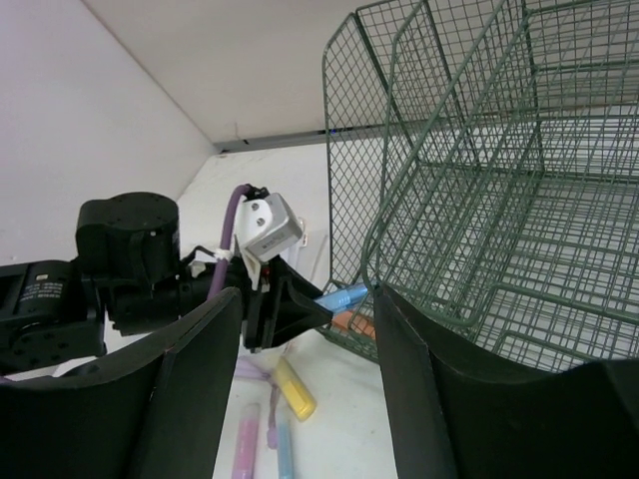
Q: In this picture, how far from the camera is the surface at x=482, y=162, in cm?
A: Roughly 54cm
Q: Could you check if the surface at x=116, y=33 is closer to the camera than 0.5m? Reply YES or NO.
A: NO
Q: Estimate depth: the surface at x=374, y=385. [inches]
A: Roughly 17in
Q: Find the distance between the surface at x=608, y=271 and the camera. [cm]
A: Roughly 30cm
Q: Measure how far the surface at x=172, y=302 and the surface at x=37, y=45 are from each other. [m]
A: Roughly 0.67m
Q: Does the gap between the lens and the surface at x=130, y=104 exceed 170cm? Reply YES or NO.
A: NO
